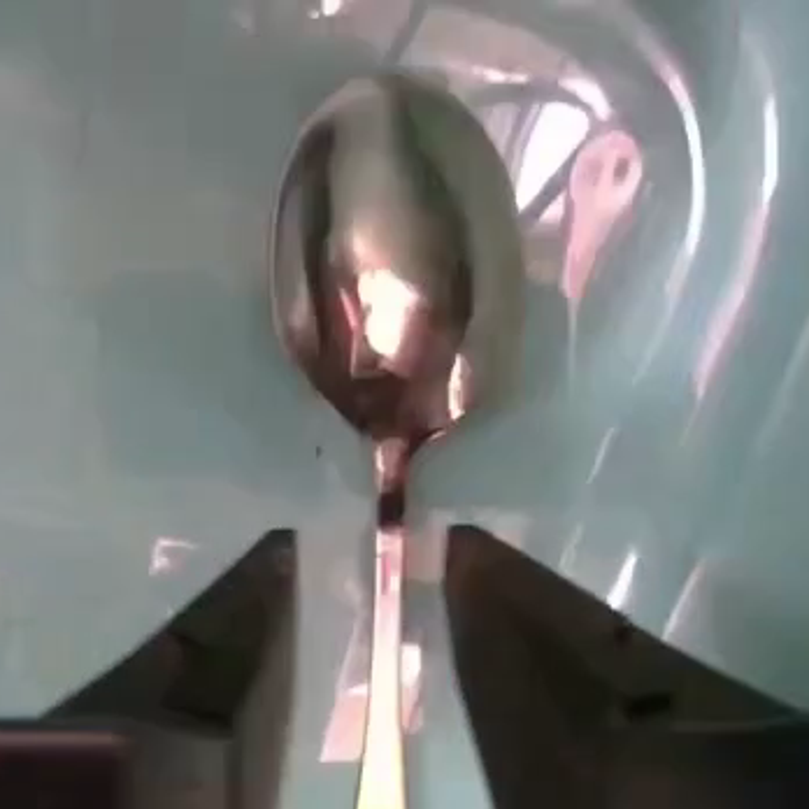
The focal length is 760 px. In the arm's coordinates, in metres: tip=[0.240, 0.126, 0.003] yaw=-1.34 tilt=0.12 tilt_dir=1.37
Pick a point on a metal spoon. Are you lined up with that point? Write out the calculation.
Metal spoon: at (398, 270)
Going straight down, the gripper lands at: (377, 502)
Gap right in the picture ≈ 0.002 m
Gap up in the picture ≈ 0.041 m
Picture right, in the arm's axes = (cos(yaw), sin(yaw)) = (cos(-1.34), sin(-1.34)) = (0.229, -0.973)
Picture up, in the arm's axes = (-sin(yaw), cos(yaw)) = (0.973, 0.229)
Move = gap right · picture right + gap up · picture up = 0.002 · (0.229, -0.973) + 0.041 · (0.973, 0.229) = (0.040, 0.007) m
New position = tip + move = (0.240, 0.126) + (0.040, 0.007) = (0.280, 0.133) m
Distance to move = √(0.040² + 0.007²) = 0.041 m
Lined up (within 0.02 m)? 0.041 ≥ 0.02, so no
